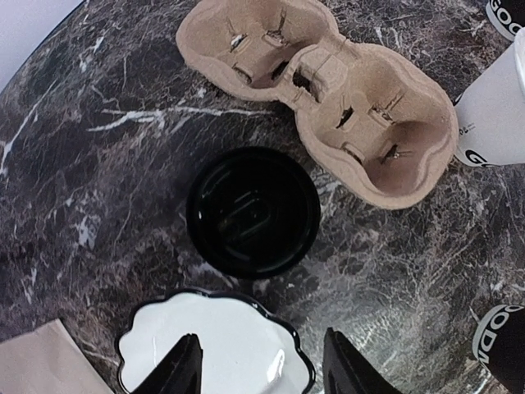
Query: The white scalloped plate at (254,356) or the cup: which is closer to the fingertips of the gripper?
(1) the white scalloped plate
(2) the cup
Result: (1)
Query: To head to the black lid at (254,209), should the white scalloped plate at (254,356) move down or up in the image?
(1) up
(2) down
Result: (1)
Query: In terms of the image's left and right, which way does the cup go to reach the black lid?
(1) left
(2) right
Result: (1)
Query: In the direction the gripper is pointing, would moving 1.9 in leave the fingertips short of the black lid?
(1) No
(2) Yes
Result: (2)
